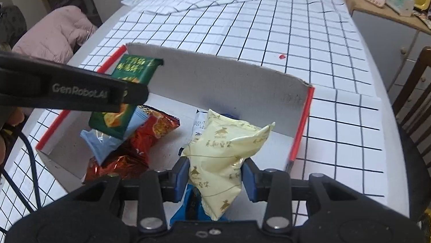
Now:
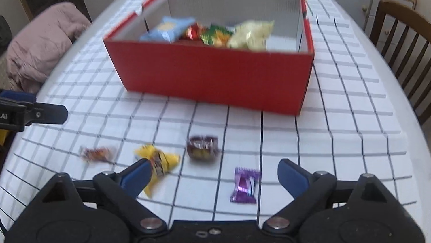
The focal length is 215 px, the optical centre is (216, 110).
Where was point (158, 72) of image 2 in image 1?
hidden
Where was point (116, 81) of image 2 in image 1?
hidden
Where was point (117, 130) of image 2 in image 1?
hidden
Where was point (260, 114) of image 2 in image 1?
out of view
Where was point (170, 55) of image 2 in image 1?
hidden
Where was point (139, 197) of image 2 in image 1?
out of view
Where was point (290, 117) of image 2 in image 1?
out of view
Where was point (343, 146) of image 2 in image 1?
out of view
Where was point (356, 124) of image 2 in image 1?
out of view
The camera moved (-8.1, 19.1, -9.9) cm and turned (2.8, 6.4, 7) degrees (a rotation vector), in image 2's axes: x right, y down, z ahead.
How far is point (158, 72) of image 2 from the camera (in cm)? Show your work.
In image 1: hidden, so can't triangulate
Depth by eye ≈ 29.3 cm
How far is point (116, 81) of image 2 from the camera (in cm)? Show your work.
In image 1: hidden, so can't triangulate
Depth by eye ≈ 37.9 cm
